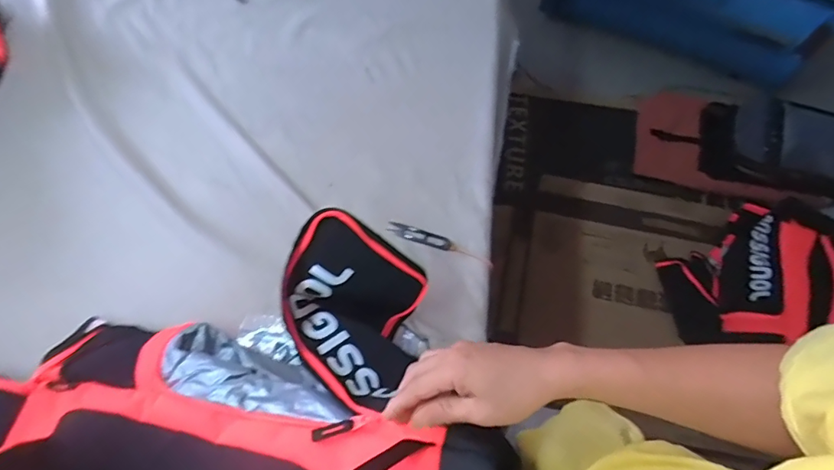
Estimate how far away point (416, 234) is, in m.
0.717
